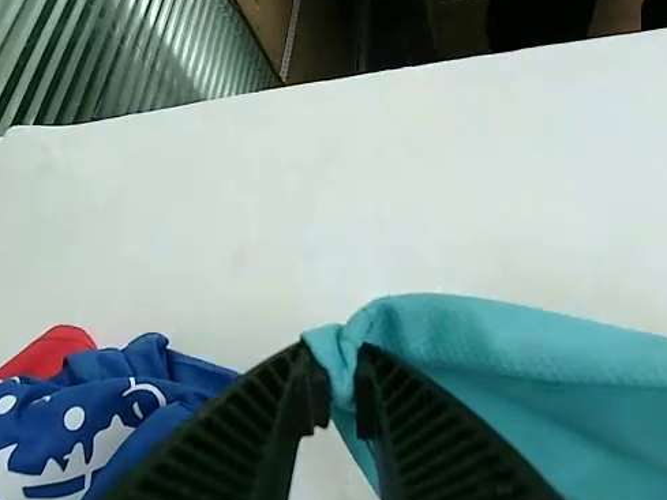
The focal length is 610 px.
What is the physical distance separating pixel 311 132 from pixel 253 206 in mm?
78

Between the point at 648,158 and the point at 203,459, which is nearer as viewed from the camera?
the point at 203,459

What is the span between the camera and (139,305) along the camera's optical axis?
45.0cm

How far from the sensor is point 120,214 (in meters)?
0.51

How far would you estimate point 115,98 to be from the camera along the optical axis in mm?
1002

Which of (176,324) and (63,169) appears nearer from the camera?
(176,324)

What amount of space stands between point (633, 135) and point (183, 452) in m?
0.40

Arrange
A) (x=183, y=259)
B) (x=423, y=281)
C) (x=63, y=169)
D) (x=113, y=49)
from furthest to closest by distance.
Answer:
(x=113, y=49), (x=63, y=169), (x=183, y=259), (x=423, y=281)

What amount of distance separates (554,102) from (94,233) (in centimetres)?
36.6

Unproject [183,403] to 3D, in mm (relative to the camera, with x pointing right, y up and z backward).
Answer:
(-84, -87, -351)

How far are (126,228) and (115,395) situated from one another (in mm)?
185

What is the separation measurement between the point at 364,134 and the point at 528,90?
0.413ft

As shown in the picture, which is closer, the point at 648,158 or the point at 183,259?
the point at 648,158

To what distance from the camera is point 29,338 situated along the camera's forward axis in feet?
1.53

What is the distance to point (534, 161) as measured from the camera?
419 millimetres

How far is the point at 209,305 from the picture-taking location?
432 millimetres

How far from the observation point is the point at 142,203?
0.51m

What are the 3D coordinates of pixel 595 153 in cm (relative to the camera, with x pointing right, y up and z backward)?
(17.6, 6.5, -40.8)

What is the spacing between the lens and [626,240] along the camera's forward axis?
369mm

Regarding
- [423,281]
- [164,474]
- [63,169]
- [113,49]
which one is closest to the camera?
[164,474]

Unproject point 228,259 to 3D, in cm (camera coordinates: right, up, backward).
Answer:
(-7.6, -0.7, -44.9)

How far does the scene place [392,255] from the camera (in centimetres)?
41.1
